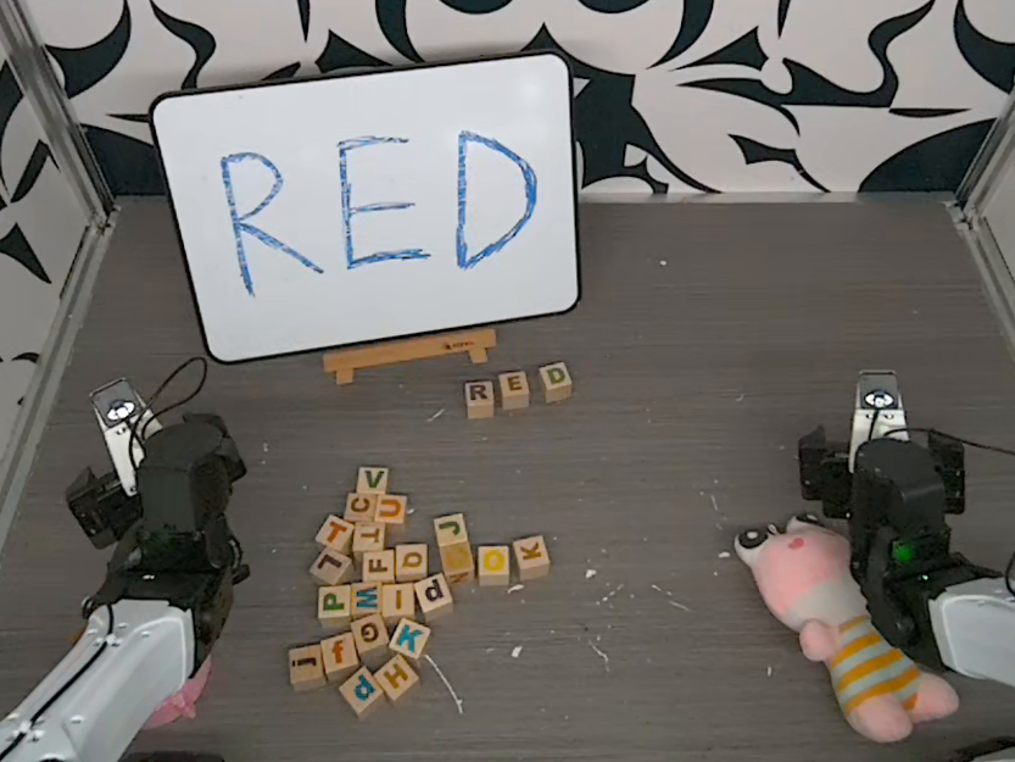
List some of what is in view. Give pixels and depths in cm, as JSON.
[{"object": "wooden board stand", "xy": [344, 363], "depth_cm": 100.2}, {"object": "wooden block brown K", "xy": [533, 557], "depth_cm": 89.2}, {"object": "wooden block brown H", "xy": [395, 677], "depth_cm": 81.9}, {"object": "wooden block green J", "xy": [450, 530], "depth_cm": 90.6}, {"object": "wooden block blue p", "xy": [361, 688], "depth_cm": 81.7}, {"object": "wooden block blue K", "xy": [410, 638], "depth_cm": 84.1}]
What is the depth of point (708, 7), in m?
1.06
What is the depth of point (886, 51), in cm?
110.8
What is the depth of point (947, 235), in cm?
123.1
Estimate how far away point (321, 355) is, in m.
1.01
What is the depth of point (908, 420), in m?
0.81
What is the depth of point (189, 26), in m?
1.07
